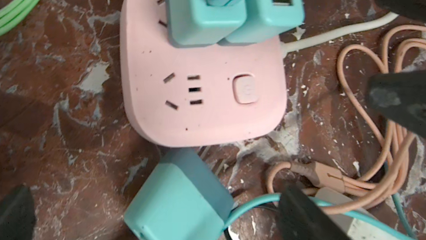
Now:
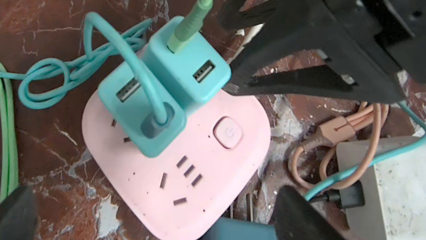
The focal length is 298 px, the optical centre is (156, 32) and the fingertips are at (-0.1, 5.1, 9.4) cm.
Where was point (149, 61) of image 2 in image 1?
out of view
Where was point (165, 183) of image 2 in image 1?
[169, 81]
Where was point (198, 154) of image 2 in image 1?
[210, 84]
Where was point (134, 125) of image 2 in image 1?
out of view
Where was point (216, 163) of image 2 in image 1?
[220, 103]
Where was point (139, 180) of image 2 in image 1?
[151, 60]
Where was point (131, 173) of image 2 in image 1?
[148, 50]
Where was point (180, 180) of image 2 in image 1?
[182, 89]
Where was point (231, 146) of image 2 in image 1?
[241, 102]
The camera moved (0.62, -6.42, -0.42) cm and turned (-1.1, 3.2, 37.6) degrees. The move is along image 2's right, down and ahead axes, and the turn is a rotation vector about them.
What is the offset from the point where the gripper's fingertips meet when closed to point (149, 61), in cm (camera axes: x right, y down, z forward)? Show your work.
In image 1: out of view, so can't triangulate
Depth ~ 14.8 cm
Right of the camera = (x - centre x) * depth / focal length = (149 - 156) * 14.8 / 298 = -0.3 cm
Down from the camera = (y - centre y) * depth / focal length = (61 - 32) * 14.8 / 298 = 1.4 cm
Offset = (right, down, depth) - fingertips = (-0.3, 1.4, 14.8) - (-0.1, 5.1, 9.4) = (-0.2, -3.7, 5.4) cm
Is that point where the fingertips would close? no
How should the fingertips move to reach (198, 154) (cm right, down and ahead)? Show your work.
In image 1: (210, 84)
Lens distortion: small
Corrected for the turn = (210, 84) rotated by (1.1, -3.2, -37.6) degrees = (212, 40)
Shift in y = 40 - 154 = -114 px
Pixels from centre = 40 - 32 = 8 px
Depth = (focal length * move down - pixels from centre * move ahead) / shift = (298 * (-6.42) - 8 * (-0.42)) / (-114) = (-1913.16 - (-3.36)) / (-114) = -1909.8 / (-114) = 16.8 cm
Right of the camera ~ 2.4 cm
Down from the camera ~ 6.4 cm
Offset = (right, down, depth) - fingertips = (2.4, 6.4, 16.8) - (-0.1, 5.1, 9.4) = (2.5, 1.3, 7.4) cm
Is that point where the fingertips would close? no
